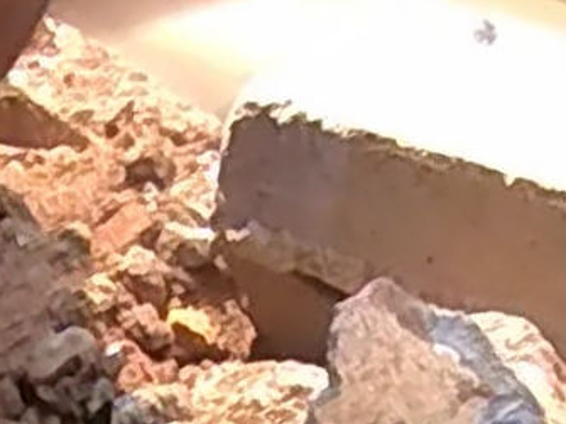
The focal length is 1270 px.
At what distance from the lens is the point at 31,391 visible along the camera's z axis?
1.792 feet

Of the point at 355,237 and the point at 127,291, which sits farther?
the point at 127,291

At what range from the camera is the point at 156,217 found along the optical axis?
2.016 ft

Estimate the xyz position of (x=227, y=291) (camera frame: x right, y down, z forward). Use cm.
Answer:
(-2.6, 3.7, 60.0)

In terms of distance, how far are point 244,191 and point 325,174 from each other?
41mm

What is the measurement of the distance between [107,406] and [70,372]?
2.2cm

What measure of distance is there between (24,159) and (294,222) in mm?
179

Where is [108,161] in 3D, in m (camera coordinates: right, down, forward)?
(-0.088, -0.026, 0.637)

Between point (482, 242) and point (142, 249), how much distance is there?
0.17m

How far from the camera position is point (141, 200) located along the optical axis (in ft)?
2.03

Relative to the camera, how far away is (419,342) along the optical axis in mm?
464

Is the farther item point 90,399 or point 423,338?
point 90,399

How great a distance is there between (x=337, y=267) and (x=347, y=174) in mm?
40

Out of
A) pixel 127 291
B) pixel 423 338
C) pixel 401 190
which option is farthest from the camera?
pixel 127 291

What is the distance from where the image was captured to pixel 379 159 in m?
0.52

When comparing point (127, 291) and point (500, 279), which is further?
point (127, 291)

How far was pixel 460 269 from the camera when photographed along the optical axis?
1.686ft

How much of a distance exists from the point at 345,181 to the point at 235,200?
0.178ft

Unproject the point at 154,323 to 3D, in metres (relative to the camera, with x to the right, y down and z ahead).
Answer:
(-0.059, 0.051, 0.577)

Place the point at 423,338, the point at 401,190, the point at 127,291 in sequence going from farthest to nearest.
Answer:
the point at 127,291 > the point at 401,190 > the point at 423,338

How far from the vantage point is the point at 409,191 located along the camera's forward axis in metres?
0.52

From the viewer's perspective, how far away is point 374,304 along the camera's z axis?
0.47 m

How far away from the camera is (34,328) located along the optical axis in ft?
1.90
